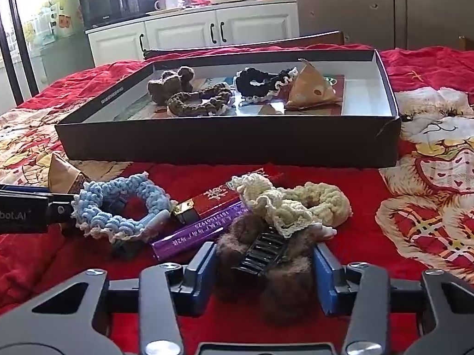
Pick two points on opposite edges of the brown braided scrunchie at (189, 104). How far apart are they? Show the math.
True size: about 6.8 cm
Opposite edges: (168, 110), (232, 95)
Size in the image = sqrt((232 - 168)^2 + (110 - 95)^2) = 66 px
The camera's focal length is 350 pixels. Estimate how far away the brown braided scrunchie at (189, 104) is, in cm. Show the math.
Distance from the camera = focal length * true size / size in the image = 350 * 6.8 / 66 = 36.1 cm
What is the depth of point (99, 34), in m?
1.859
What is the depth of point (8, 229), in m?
0.135
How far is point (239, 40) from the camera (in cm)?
174.4
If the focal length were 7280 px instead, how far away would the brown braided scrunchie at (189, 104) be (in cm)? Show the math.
Distance from the camera = focal length * true size / size in the image = 7280 * 6.8 / 66 = 750.1 cm
